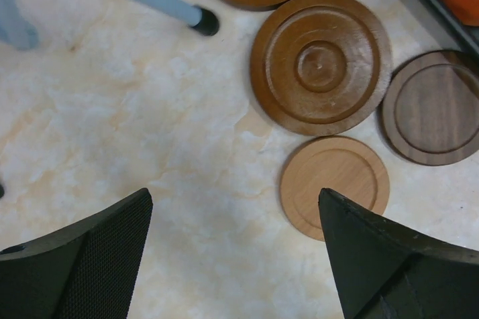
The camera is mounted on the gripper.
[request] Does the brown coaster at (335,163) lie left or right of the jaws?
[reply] Right.
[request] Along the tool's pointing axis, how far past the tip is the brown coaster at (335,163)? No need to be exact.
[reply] 7 cm.
